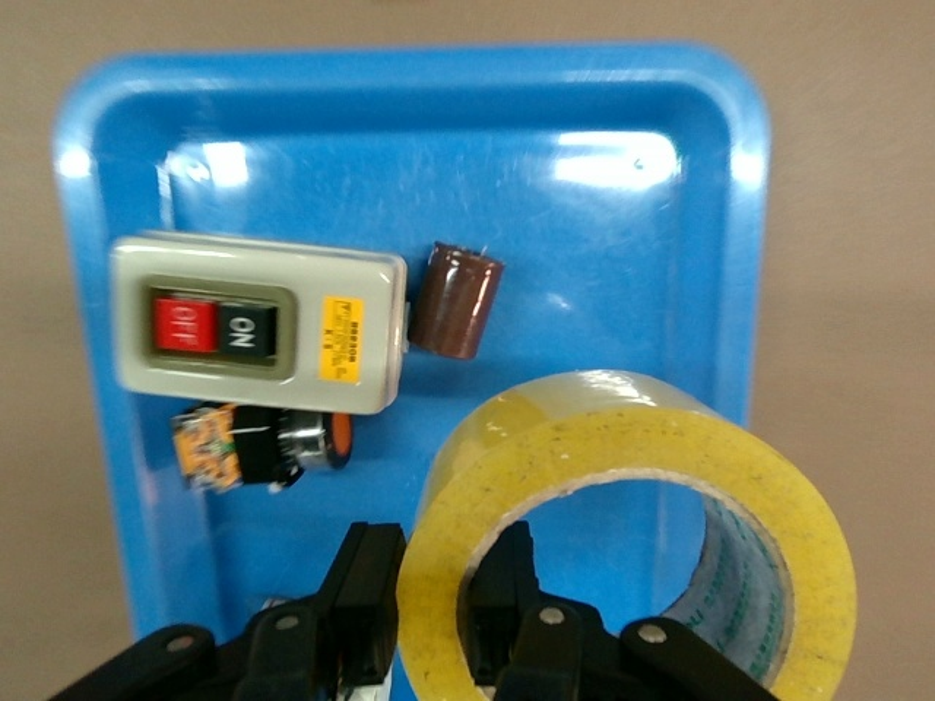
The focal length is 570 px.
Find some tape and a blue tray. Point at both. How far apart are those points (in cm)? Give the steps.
Tape: pixel (770, 595), depth ≈ 13.3 cm
Blue tray: pixel (602, 168), depth ≈ 23.3 cm
Gap in the image plane ≈ 13.5 cm
Depth gap = 23.3 − 13.3 = 10.0 cm
Distance = √(gap in the image plane² + depth gap²) = √(13.5² + 10.0²) = 16.8 cm
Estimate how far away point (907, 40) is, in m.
0.225
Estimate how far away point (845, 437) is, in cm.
26.1
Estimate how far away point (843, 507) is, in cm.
26.9
